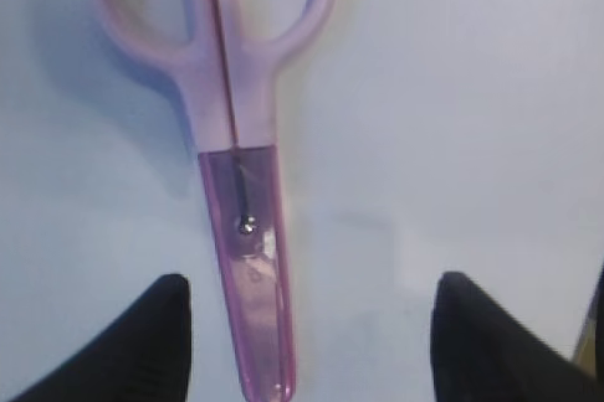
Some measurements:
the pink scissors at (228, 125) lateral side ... Left
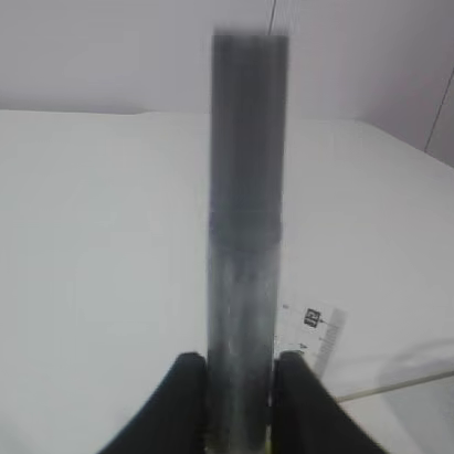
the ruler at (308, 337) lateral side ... Right
